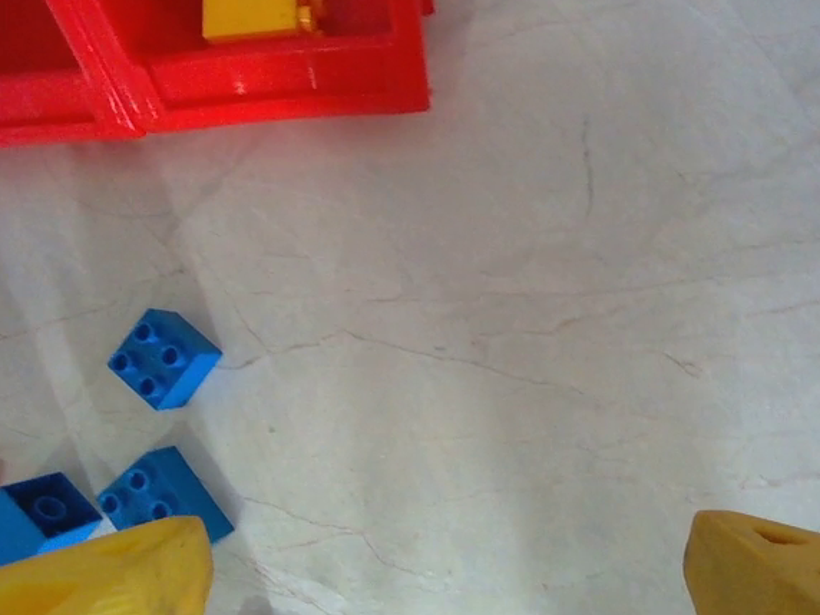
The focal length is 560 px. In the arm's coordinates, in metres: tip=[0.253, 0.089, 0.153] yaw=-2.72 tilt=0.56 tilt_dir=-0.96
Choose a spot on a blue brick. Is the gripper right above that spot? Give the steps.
Blue brick: at (165, 359)
Where the gripper would land: (486, 449)
Error right in the picture ≈ -0.131 m
Error up in the picture ≈ 0.039 m
Picture right, in the arm's axes = (cos(yaw), sin(yaw)) = (cos(-2.72), sin(-2.72)) = (-0.912, -0.409)
Picture up, in the arm's axes = (-sin(yaw), cos(yaw)) = (0.409, -0.912)
Move = error right × picture right + error up × picture up = -0.131 × (-0.912, -0.409) + 0.039 × (0.409, -0.912) = (0.135, 0.018) m
New position = tip + move = (0.253, 0.089) + (0.135, 0.018) = (0.388, 0.107) m
Distance to move = √(0.135² + 0.018²) = 0.136 m
Lined up (within 0.02 m)? 0.136 ≥ 0.02, so no
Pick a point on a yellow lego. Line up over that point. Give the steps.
Yellow lego: at (235, 12)
Where the gripper would land: (486, 449)
Error right in the picture ≈ -0.094 m
Error up in the picture ≈ 0.175 m
Picture right, in the arm's axes = (cos(yaw), sin(yaw)) = (cos(-2.72), sin(-2.72)) = (-0.912, -0.409)
Picture up, in the arm's axes = (-sin(yaw), cos(yaw)) = (0.409, -0.912)
Move = error right × picture right + error up × picture up = -0.094 × (-0.912, -0.409) + 0.175 × (0.409, -0.912) = (0.157, -0.121) m
New position = tip + move = (0.253, 0.089) + (0.157, -0.121) = (0.410, -0.032) m
Distance to move = √(0.157² + (-0.121)²) = 0.198 m
Lined up before the move (within 0.02 m)? 0.198 ≥ 0.02, so no
